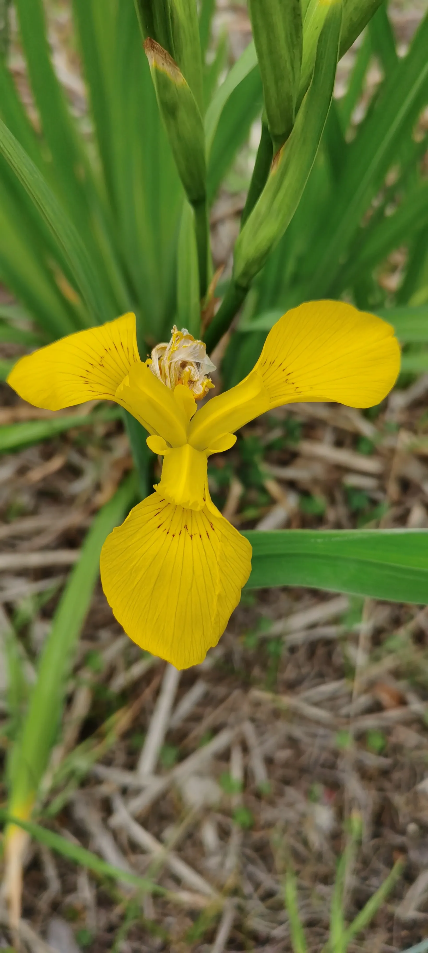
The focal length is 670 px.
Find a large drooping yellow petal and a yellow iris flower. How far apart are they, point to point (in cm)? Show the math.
Large drooping yellow petal: pixel (173, 579), depth ≈ 15.3 cm
Yellow iris flower: pixel (183, 518), depth ≈ 16.3 cm
Gap across the image ≈ 1.3 cm
Depth gap = 16.3 - 15.3 = 1.0 cm
Straight-line distance = sqrt(gap across the image^2 + depth gap^2) = sqrt(1.3^2 + 1.0^2) = 1.6 cm
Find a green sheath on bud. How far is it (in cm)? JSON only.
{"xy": [179, 119], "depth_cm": 14.3}
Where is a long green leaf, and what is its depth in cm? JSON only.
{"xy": [60, 658], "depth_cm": 24.4}
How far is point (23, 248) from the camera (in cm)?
24.3
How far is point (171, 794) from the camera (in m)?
0.285
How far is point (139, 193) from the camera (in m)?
0.254
